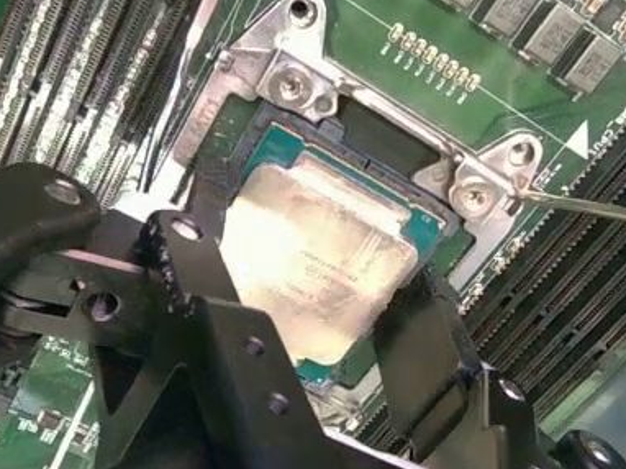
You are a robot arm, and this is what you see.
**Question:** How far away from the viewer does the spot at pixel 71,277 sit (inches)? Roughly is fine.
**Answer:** Approx. 4 in

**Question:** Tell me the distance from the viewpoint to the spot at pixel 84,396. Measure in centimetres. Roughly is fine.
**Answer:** Approx. 17 cm

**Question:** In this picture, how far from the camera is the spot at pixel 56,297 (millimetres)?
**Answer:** Approx. 94 mm

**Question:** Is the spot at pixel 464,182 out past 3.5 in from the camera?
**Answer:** Yes

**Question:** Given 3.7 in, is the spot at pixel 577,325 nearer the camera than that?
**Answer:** No

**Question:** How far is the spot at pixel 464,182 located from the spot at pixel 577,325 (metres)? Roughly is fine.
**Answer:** Approx. 0.05 m

